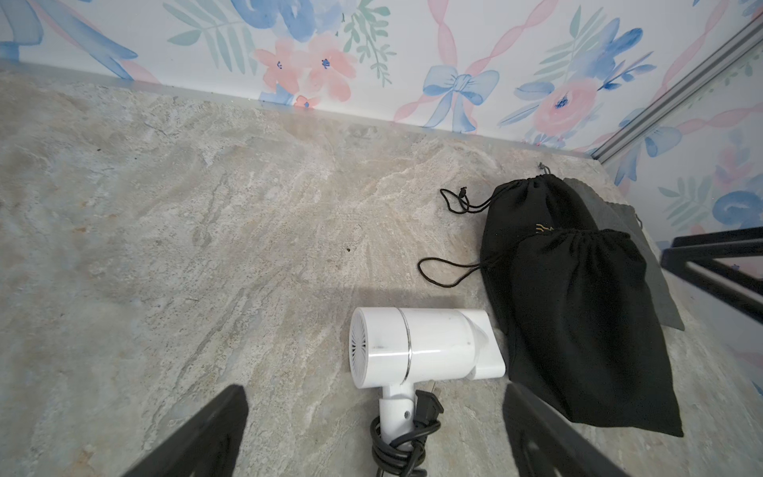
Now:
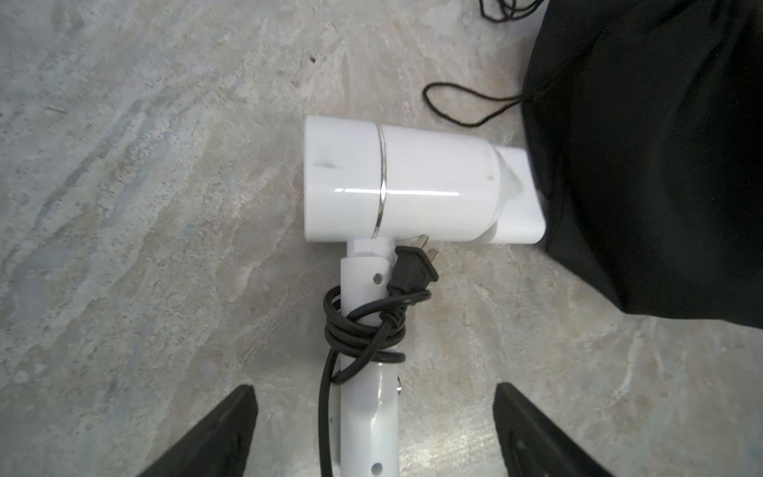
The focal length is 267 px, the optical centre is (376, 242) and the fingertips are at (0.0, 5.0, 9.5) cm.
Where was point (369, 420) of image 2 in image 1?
out of view
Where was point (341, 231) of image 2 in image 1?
[383, 382]
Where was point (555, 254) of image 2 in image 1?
[516, 380]
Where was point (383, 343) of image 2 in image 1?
[415, 464]
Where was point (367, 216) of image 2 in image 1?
[400, 371]
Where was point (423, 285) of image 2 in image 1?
[435, 417]
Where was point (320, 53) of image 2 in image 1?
[352, 245]
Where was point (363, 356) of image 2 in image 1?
[403, 474]
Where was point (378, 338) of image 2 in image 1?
[412, 460]
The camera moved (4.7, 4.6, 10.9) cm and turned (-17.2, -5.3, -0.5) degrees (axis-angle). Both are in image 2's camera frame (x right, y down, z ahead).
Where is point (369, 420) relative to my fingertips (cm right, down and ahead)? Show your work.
Same point in image 1: out of view, so can't triangulate
Depth ≈ 13.7 cm
Right of the camera ≈ -0.3 cm
Down from the camera ≈ 8.5 cm
From the fingertips = (right, down, depth) - fingertips = (-0.3, 8.5, 13.7) - (0.0, 5.0, 9.5) = (-0.3, 3.5, 4.2) cm
Between the fingers? no
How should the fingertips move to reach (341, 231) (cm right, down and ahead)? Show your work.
Same point in image 1: (383, 382)
Lens distortion: small
Corrected for the turn = (383, 382) rotated by (17.2, 5.3, 0.5) degrees = (405, 292)
Shift in x = 405 - 341 = 64 px
Pixels from centre = 405 - 376 = 29 px
Depth = (focal length · move right - pixels from centre · move ahead) / shift = (267 · 4.7 - 29 · 10.9) / 64 = (1254.9 - 316.1) / 64 = 938.8 / 64 = 14.7 cm
Right of the camera = (x - centre x) · depth / focal length = (341 - 376) · 14.7 / 267 = -1.9 cm
Down from the camera = (y - centre y) · depth / focal length = (231 - 242) · 14.7 / 267 = -0.6 cm
From the fingertips = (right, down, depth) - fingertips = (-1.9, -0.6, 14.7) - (0.0, 5.0, 9.5) = (-1.9, -5.6, 5.2) cm
Between the fingers? no
